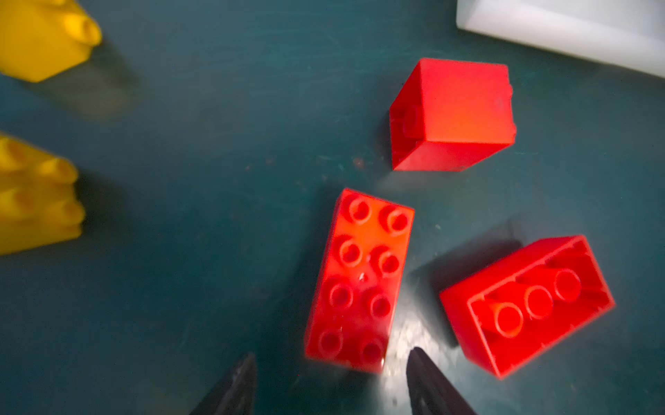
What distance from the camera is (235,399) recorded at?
70mm

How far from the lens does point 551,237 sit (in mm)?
125

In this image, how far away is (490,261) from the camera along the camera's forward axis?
120mm

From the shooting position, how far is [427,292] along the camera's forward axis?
0.114 m

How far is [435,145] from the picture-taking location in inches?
3.67

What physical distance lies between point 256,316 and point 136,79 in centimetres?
11.5

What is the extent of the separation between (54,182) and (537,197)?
8.70 inches

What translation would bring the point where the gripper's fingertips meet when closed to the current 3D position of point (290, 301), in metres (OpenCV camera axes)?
(-0.016, -0.018, 0.012)

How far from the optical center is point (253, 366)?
3.41 inches

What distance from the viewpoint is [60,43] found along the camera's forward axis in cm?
9.4

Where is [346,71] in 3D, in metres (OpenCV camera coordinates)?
(0.010, -0.074, 0.120)

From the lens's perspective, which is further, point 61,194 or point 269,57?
point 269,57

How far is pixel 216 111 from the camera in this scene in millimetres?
110

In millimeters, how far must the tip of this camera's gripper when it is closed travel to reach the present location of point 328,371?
16

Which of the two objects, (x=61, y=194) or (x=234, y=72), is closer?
(x=61, y=194)

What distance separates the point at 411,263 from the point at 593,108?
0.466 ft

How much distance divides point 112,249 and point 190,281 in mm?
35

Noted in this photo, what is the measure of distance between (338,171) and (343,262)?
0.149ft

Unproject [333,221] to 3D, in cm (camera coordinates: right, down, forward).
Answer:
(0.3, -0.1, 10.8)

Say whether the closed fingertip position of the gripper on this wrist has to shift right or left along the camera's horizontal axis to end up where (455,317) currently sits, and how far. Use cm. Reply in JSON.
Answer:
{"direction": "right", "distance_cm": 5.9}

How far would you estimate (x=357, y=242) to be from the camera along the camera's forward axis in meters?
0.091

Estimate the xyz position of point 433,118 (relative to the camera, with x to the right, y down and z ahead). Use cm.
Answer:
(4.1, -3.8, 8.9)

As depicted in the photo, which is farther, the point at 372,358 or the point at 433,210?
the point at 433,210

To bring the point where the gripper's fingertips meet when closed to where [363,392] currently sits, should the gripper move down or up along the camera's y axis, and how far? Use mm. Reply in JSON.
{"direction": "down", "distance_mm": 20}

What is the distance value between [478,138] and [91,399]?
182 millimetres
